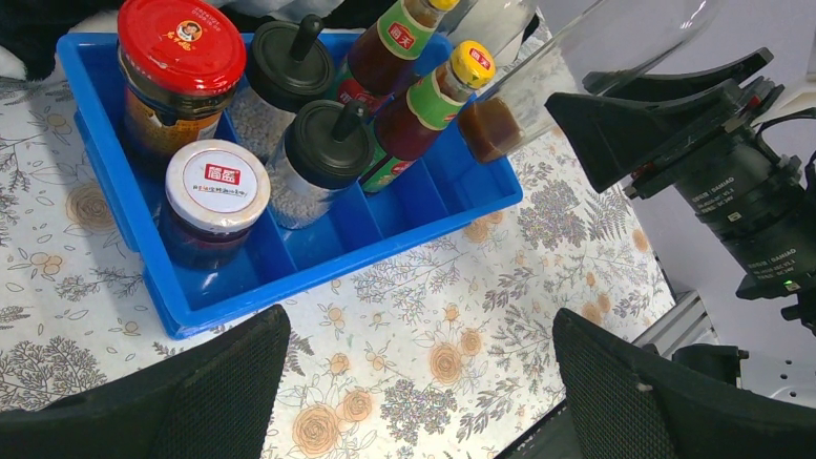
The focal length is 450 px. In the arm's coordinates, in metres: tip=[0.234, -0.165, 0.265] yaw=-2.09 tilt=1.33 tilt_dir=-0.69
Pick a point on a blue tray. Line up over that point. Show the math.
Blue tray: pixel (297, 277)
Spot straight below the gripper: (240, 389)
Error right in the image ≈ 0.007 m
Error up in the image ≈ 0.066 m
Image right, in the arm's axes = (cos(yaw), sin(yaw)) = (cos(-2.09), sin(-2.09)) = (-0.496, -0.868)
Image up, in the arm's axes = (-sin(yaw), cos(yaw)) = (0.868, -0.496)
Move = error right · image right + error up · image up = 0.007 · (-0.496, -0.868) + 0.066 · (0.868, -0.496) = (0.054, -0.039) m
New position = tip + move = (0.234, -0.165) + (0.054, -0.039) = (0.288, -0.204) m
Length of the move = √(0.054² + (-0.039)²) = 0.067 m
Lined up already (within 0.02 m)? 0.067 ≥ 0.02, so no
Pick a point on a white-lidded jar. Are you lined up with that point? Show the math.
White-lidded jar: pixel (217, 186)
Spot straight below the gripper: (240, 389)
Error right in the image ≈ -0.054 m
Error up in the image ≈ 0.109 m
Image right, in the arm's axes = (cos(yaw), sin(yaw)) = (cos(-2.09), sin(-2.09)) = (-0.496, -0.868)
Image up, in the arm's axes = (-sin(yaw), cos(yaw)) = (0.868, -0.496)
Move = error right · image right + error up · image up = -0.054 · (-0.496, -0.868) + 0.109 · (0.868, -0.496) = (0.121, -0.007) m
New position = tip + move = (0.234, -0.165) + (0.121, -0.007) = (0.355, -0.172) m
Length of the move = √(0.121² + (-0.007)²) = 0.121 m
Lined up (within 0.02 m)? 0.121 ≥ 0.02, so no
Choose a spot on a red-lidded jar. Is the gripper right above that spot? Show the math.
Red-lidded jar: pixel (182, 47)
Spot straight below the gripper: (240, 389)
Error right in the image ≈ -0.091 m
Error up in the image ≈ 0.166 m
Image right, in the arm's axes = (cos(yaw), sin(yaw)) = (cos(-2.09), sin(-2.09)) = (-0.496, -0.868)
Image up, in the arm's axes = (-sin(yaw), cos(yaw)) = (0.868, -0.496)
Move = error right · image right + error up · image up = -0.091 · (-0.496, -0.868) + 0.166 · (0.868, -0.496) = (0.189, -0.003) m
New position = tip + move = (0.234, -0.165) + (0.189, -0.003) = (0.423, -0.168) m
Length of the move = √(0.189² + (-0.003)²) = 0.189 m
Lined up (within 0.02 m)? 0.189 ≥ 0.02, so no
